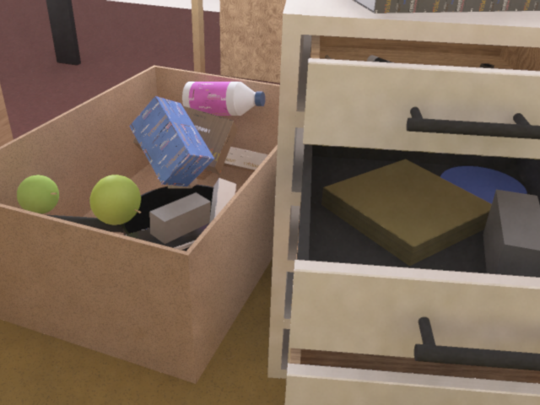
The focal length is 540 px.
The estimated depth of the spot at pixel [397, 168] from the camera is 0.60 m.
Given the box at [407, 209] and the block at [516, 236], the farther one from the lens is the box.
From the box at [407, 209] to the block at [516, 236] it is 0.11 m.
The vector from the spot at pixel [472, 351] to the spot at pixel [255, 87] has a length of 0.89 m.
